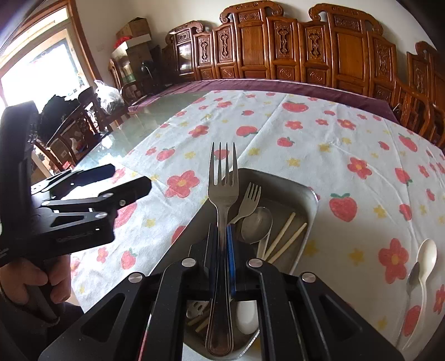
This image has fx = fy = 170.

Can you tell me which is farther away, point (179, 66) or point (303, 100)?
point (179, 66)

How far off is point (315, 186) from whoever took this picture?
approximately 24.6 cm

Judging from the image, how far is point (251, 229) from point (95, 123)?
approximately 163.2 cm

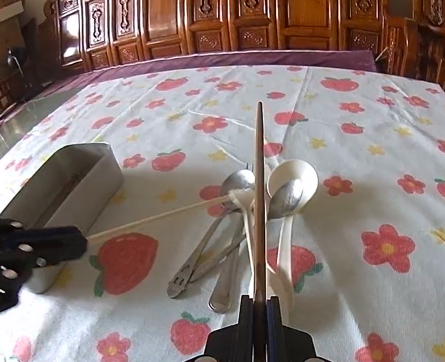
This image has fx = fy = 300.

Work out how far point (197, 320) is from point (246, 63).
approximately 104.2 cm

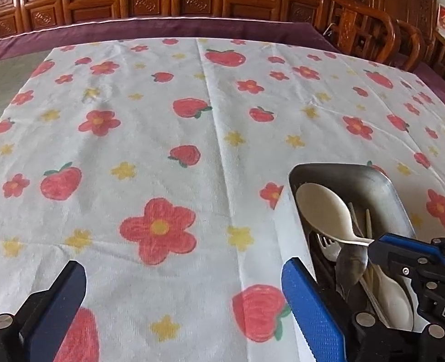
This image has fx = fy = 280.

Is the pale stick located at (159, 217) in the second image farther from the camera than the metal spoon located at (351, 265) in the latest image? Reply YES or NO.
YES

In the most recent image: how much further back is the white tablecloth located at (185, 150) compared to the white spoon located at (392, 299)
approximately 12.0 cm

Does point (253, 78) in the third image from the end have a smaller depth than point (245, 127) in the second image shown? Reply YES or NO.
NO

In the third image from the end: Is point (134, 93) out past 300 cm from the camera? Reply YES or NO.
NO

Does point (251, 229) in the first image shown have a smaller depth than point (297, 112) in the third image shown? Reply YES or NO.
YES

